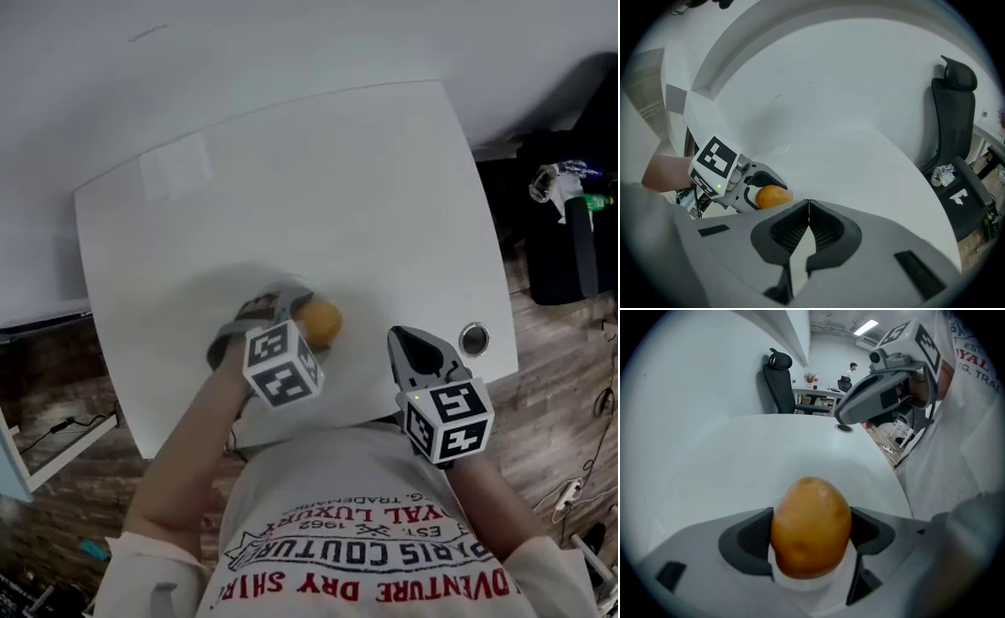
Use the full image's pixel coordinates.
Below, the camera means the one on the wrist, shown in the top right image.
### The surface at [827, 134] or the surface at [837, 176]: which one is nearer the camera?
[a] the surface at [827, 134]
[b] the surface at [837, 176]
b

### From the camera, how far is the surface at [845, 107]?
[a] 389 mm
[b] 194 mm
a

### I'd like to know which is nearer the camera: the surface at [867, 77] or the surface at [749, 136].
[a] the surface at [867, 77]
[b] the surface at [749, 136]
a

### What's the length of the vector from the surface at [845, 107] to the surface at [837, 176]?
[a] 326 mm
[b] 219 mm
a

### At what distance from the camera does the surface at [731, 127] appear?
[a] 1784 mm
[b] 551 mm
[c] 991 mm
b

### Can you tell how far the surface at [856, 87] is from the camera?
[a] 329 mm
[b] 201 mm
a

